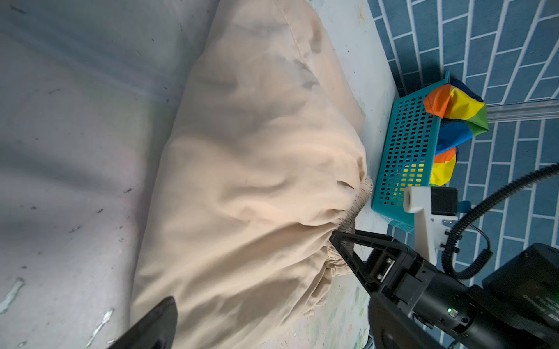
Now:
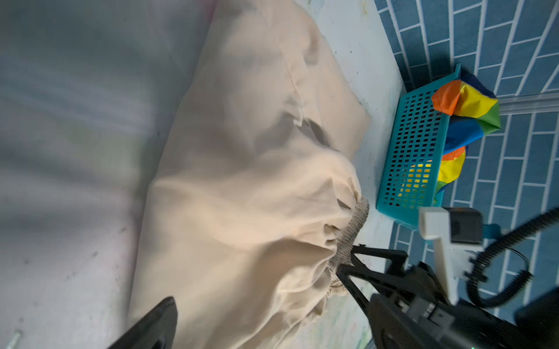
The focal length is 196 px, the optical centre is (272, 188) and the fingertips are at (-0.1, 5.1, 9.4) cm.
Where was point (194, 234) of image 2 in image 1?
[203, 199]
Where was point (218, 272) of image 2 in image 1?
[222, 243]
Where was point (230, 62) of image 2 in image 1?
[239, 31]
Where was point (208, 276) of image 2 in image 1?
[212, 245]
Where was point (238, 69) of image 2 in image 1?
[247, 37]
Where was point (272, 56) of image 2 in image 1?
[279, 24]
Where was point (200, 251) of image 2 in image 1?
[206, 218]
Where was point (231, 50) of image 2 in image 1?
[240, 20]
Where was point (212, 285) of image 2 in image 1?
[215, 256]
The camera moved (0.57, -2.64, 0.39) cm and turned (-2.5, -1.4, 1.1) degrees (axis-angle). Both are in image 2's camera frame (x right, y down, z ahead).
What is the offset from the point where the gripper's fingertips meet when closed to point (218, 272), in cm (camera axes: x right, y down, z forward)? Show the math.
Match in image 1: (222, 243)
Lens distortion: small
With the camera's turn undone = (222, 243) rotated by (2.5, 1.4, -1.1) degrees = (229, 234)
Disparity in y = 234 - 272 = -38 px
Pixels from centre = 234 - 188 = 46 px
Depth = (focal length · move down - pixels from centre · move ahead) / disparity = (196 · (-2.64) - 46 · 0.39) / (-38) = (-517.44 - 17.94) / (-38) = -535.38 / (-38) = 14.1 cm
Right of the camera ≈ -3.8 cm
Down from the camera ≈ 5.6 cm
Offset = (right, down, depth) - fingertips = (-3.8, 5.6, 14.1) - (-0.1, 5.1, 9.4) = (-3.7, 0.5, 4.7) cm
Would the fingertips close on that exact spot? no
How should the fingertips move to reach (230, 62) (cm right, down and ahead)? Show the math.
Match in image 1: (239, 31)
Lens distortion: small, but non-square pixels can throw off triangulation
Depth by eye ≈ 12.7 cm
Right of the camera ≈ -2.7 cm
Down from the camera ≈ -7.7 cm
Offset = (right, down, depth) - fingertips = (-2.7, -7.7, 12.7) - (-0.1, 5.1, 9.4) = (-2.6, -12.8, 3.3) cm
Would the fingertips close on that exact spot? no
